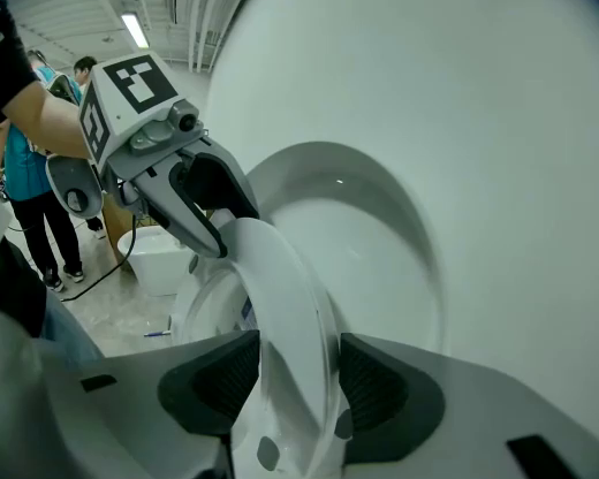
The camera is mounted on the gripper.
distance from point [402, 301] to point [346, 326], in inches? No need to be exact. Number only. 2
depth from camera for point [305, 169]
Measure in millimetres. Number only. 164
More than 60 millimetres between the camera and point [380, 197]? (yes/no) Yes.
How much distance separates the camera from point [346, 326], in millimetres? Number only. 126
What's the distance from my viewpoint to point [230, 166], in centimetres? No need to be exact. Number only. 18
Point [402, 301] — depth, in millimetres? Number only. 98
